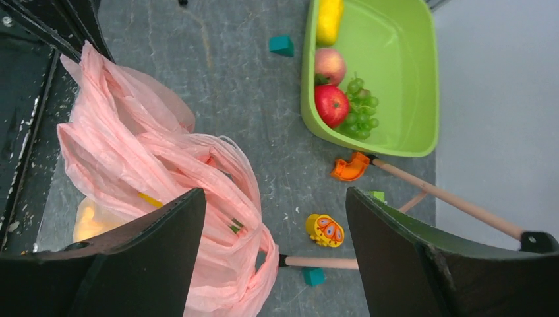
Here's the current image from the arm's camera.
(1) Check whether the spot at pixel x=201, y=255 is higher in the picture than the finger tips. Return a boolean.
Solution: False
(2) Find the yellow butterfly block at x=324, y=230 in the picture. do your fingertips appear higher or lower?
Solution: Higher
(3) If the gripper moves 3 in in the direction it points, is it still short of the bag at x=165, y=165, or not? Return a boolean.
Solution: False
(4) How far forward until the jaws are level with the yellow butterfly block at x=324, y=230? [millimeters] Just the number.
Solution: 126
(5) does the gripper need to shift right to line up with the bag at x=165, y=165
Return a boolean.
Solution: False
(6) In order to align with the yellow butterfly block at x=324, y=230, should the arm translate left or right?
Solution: right
